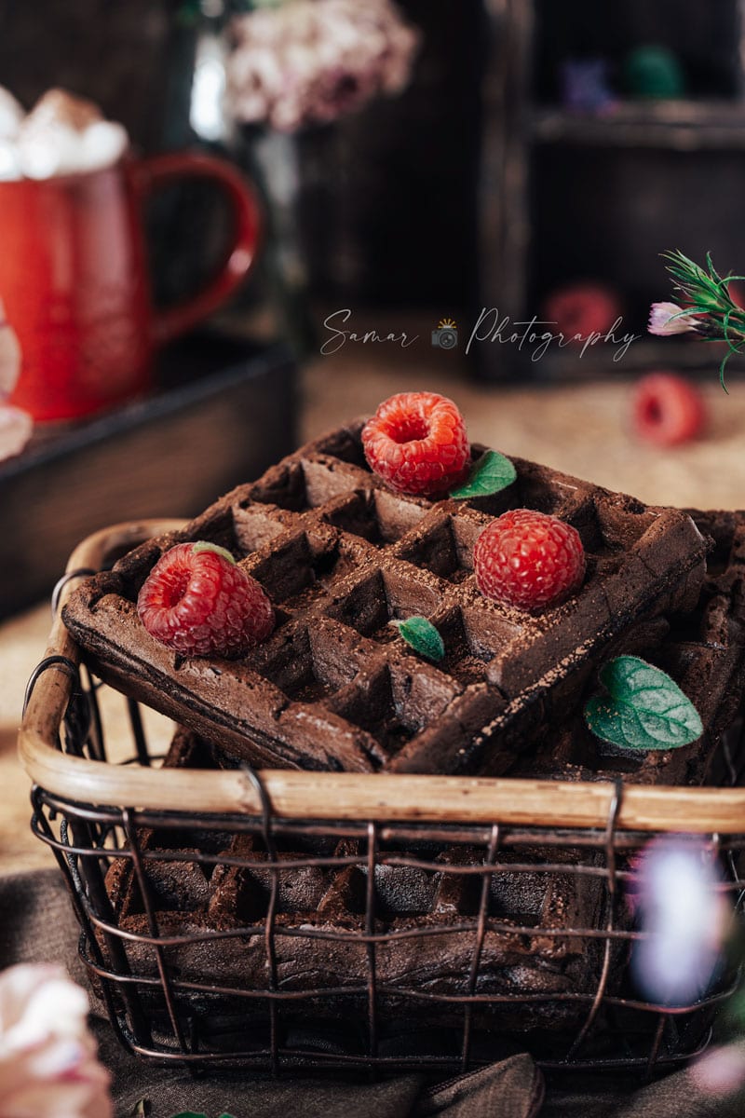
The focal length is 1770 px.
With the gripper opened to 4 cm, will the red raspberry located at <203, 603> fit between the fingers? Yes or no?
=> Yes
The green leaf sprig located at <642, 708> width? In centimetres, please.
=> About 1.6 cm
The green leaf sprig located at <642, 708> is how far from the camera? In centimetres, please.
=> About 33.0 cm
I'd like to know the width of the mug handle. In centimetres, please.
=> About 3.9 cm
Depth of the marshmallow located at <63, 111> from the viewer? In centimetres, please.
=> About 51.1 cm
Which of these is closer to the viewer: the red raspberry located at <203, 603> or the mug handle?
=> The red raspberry
